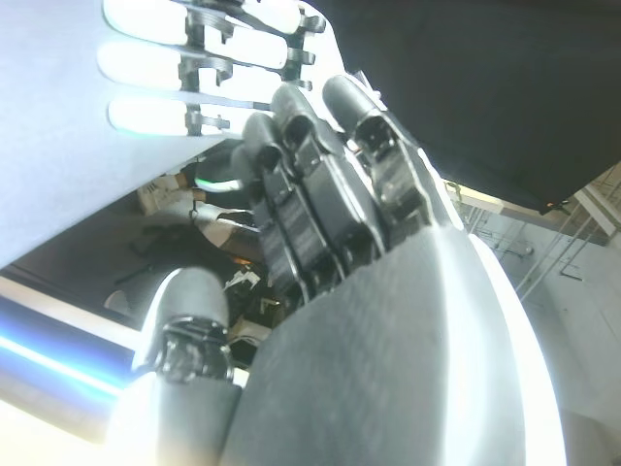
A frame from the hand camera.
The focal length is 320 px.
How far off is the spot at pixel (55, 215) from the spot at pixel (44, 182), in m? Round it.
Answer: Estimated: 0.03 m.
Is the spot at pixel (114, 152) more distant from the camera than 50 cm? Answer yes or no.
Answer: no
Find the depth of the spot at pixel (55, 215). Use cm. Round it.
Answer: 26 cm or so.
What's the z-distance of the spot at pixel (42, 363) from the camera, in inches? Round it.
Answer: 14 in.
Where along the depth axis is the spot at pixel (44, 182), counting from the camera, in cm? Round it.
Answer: Looks like 25 cm.
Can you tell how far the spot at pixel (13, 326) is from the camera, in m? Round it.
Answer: It's roughly 0.39 m from the lens.
